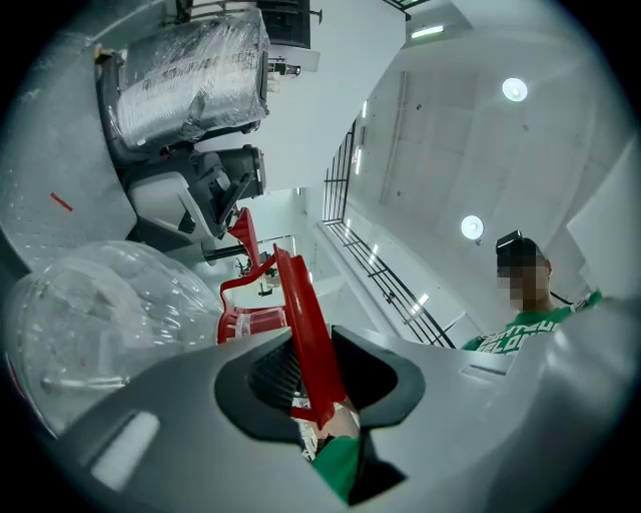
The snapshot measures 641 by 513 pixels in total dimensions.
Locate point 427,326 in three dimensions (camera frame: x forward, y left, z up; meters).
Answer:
(2.665, -2.271, -1.555)

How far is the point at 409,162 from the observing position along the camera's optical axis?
458.3 cm

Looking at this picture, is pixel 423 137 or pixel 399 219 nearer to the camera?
pixel 423 137

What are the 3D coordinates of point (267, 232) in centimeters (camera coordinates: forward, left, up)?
(568.1, 204.9, 79.8)

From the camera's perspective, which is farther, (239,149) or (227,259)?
(227,259)

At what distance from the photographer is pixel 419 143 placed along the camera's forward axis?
397.7 centimetres

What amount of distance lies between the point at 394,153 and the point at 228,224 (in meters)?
6.458

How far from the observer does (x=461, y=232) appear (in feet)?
11.605

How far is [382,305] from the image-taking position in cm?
267.1

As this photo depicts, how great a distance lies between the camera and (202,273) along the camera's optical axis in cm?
172.5

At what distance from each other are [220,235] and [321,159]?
6.786 feet

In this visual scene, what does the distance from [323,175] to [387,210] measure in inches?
179.98

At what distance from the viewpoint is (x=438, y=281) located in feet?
11.506

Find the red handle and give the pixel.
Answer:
(305, 332)

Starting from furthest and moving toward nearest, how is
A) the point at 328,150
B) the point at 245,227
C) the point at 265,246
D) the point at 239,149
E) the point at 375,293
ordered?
1. the point at 265,246
2. the point at 375,293
3. the point at 328,150
4. the point at 245,227
5. the point at 239,149

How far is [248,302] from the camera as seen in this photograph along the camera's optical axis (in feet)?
8.984

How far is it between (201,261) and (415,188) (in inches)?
247.82

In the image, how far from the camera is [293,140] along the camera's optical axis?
6.317 ft
